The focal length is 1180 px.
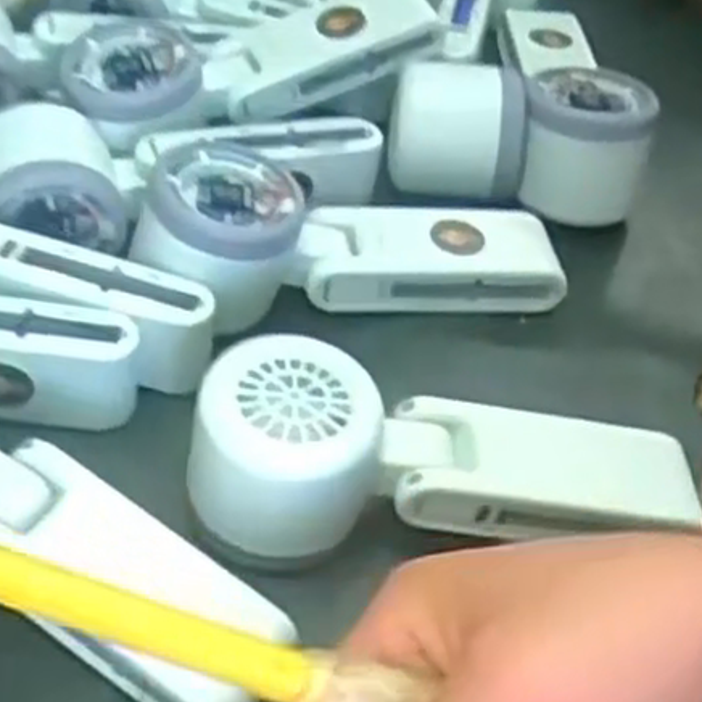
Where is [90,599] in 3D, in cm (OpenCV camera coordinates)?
(-6.2, 5.9, 28.8)

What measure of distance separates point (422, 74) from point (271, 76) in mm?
66

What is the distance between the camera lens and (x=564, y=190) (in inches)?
20.02

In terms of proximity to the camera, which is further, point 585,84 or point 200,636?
point 585,84

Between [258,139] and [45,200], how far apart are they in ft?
0.30

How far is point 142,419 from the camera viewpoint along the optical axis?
424 mm

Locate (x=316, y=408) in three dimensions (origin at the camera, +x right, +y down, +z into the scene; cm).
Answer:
(-1.1, 1.7, 36.5)

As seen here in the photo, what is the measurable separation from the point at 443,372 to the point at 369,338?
32 mm

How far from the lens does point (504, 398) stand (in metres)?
0.46

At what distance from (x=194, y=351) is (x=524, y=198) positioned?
17.9 cm

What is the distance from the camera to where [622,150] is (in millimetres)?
492

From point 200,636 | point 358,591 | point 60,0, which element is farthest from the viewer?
point 60,0

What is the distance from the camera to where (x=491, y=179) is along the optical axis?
51.1cm

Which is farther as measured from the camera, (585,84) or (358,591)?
(585,84)

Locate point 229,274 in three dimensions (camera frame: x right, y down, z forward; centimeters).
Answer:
(-4.4, -2.8, 42.4)

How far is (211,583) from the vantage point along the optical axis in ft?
1.16

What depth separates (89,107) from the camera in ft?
1.53

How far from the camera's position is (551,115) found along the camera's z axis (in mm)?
493

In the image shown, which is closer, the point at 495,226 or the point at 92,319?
the point at 92,319

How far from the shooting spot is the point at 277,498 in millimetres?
355

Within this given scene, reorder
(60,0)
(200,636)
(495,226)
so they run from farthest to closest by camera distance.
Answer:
(60,0) > (495,226) > (200,636)

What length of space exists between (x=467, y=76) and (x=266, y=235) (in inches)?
5.64

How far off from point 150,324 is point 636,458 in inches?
6.82
